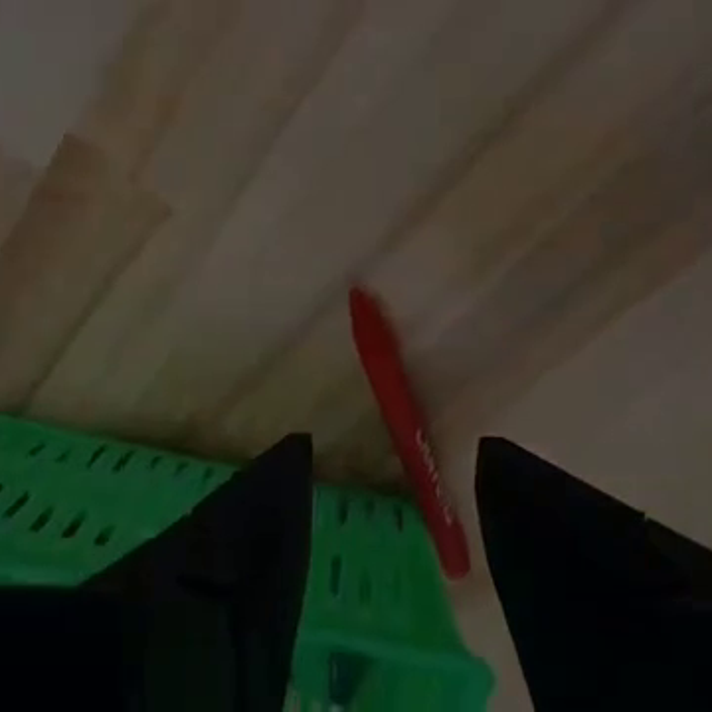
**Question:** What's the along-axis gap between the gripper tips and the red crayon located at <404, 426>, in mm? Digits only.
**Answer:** 45

